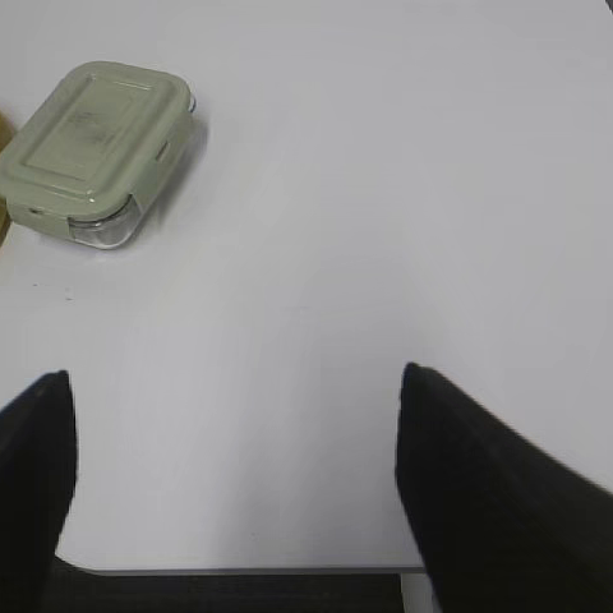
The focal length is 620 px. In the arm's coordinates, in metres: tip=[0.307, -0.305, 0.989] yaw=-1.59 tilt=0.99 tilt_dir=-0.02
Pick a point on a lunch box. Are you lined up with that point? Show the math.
Lunch box: pixel (92, 150)
Spot straight below the gripper: (231, 583)
Gap right in the image ≈ -0.089 m
Gap up in the image ≈ 0.252 m
Image right, in the arm's axes = (cos(yaw), sin(yaw)) = (cos(-1.59), sin(-1.59)) = (-0.019, -1.000)
Image up, in the arm's axes = (-sin(yaw), cos(yaw)) = (1.000, -0.019)
Move = gap right * image right + gap up * image up = -0.089 * (-0.019, -1.000) + 0.252 * (1.000, -0.019) = (0.254, 0.084) m
New position = tip + move = (0.307, -0.305) + (0.254, 0.084) = (0.561, -0.221) m
Length of the move = sqrt(0.254^2 + 0.084^2) = 0.268 m
Lined up (within 0.02 m)? 0.268 >= 0.02, so no
